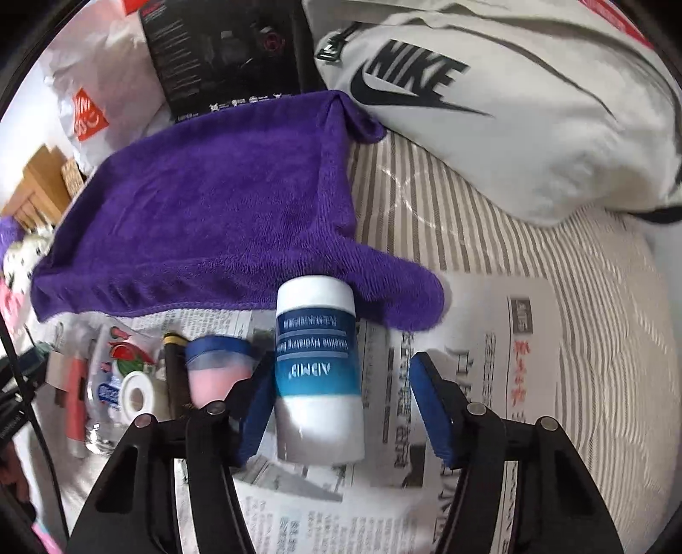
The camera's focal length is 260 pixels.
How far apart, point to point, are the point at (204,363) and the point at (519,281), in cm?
about 17.7 cm

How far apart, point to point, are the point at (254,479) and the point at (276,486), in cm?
about 1.1 cm

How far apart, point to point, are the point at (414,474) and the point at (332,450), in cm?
about 4.7 cm

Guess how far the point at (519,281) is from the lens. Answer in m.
about 0.131 m

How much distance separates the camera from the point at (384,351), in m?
about 0.126 m

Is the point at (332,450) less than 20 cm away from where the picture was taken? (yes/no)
yes

